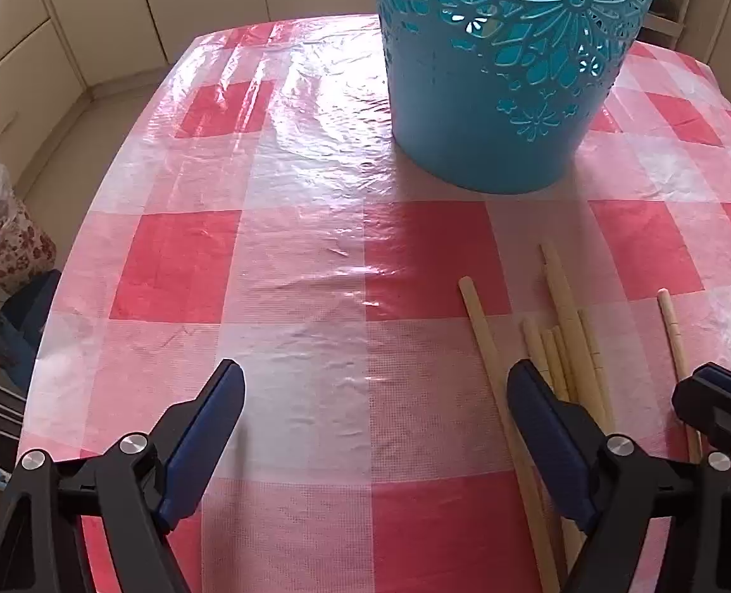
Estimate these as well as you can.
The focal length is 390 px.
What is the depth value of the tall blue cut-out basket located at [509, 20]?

It's about 9cm away.

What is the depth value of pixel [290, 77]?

It's about 22cm away.

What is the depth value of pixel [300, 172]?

It's about 18cm away.

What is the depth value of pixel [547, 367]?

It's about 13cm away.

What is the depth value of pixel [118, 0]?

It's about 72cm away.

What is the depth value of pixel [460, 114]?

It's about 14cm away.

